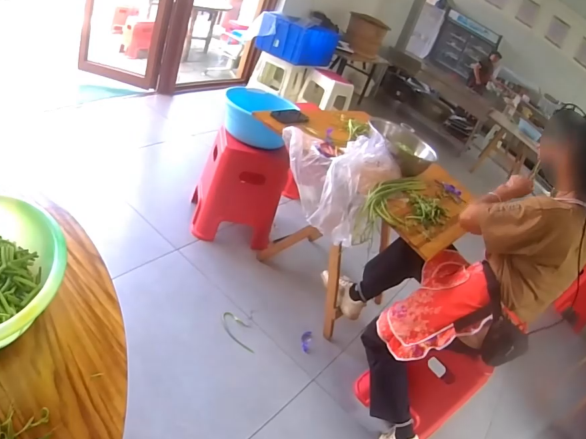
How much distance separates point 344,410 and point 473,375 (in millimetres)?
491

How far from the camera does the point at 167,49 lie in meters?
2.700

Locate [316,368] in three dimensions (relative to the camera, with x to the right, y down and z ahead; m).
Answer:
(0.100, 0.557, 1.485)

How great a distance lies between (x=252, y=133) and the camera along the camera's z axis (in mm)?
1615

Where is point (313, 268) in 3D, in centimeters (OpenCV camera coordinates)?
(9.5, 22.6, 192.1)

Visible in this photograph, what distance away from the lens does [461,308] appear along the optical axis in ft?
3.551

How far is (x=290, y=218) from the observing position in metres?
2.103

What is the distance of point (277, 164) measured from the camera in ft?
5.741

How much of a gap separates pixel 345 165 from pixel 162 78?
82.91 inches

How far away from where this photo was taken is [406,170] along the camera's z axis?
1.416 meters

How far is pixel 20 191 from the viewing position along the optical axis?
6.234 feet

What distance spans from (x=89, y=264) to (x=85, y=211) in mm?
1476

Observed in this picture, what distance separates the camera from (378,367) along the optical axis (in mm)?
1302

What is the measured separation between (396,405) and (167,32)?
268.1 cm

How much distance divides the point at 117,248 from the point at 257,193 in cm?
64.8

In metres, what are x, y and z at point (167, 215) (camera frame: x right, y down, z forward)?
(-0.618, -0.026, 1.974)

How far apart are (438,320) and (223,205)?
0.999 meters

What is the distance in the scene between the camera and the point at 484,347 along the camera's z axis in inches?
41.91
